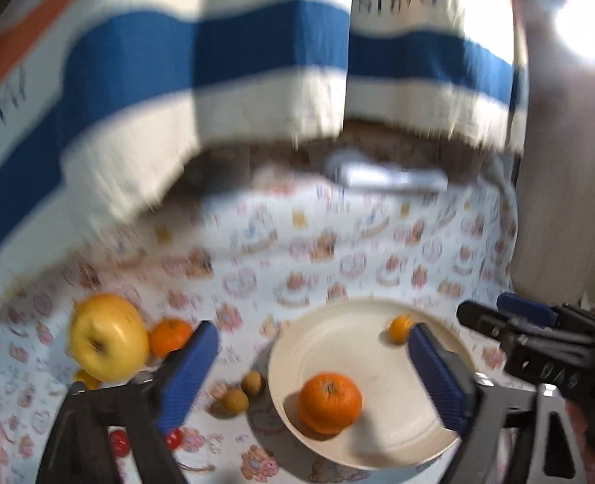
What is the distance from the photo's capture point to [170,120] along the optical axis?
132mm

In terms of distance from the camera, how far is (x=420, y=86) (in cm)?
20.8

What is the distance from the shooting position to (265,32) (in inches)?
5.38

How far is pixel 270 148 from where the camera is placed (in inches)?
13.22

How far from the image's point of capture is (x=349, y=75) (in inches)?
9.76

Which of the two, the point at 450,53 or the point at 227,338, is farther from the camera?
the point at 227,338

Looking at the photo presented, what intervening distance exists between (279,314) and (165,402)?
23.2 centimetres

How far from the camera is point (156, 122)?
0.382ft

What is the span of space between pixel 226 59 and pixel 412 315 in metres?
0.306

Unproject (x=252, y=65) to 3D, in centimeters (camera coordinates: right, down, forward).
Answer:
(-3.3, -12.4, 15.1)

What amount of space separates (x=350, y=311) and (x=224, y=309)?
0.140m

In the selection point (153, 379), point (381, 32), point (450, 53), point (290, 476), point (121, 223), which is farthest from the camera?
point (381, 32)

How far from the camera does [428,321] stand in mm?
255

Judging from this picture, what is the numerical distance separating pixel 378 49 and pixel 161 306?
38.1 cm

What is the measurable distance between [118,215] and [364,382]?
22.9cm

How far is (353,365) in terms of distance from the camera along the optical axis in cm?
22.7

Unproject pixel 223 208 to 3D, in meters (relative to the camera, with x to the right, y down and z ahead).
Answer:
(-0.068, -0.031, 0.233)

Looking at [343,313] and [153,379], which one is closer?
[153,379]

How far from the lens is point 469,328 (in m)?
0.137

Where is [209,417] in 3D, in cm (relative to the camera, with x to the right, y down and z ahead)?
(-7.8, 15.0, 17.9)

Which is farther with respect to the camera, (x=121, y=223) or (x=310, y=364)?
(x=310, y=364)

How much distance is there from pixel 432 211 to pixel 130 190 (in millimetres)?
328

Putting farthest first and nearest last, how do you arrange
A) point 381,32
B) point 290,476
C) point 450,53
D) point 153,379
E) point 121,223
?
1. point 381,32
2. point 450,53
3. point 290,476
4. point 121,223
5. point 153,379
